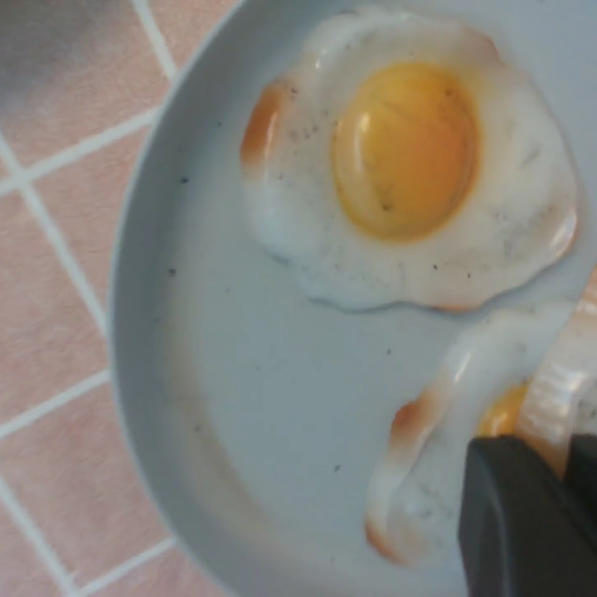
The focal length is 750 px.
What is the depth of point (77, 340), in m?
0.18
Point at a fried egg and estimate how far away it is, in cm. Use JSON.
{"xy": [409, 172], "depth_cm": 18.8}
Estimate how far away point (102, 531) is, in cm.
19.6
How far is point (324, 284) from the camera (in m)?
0.20
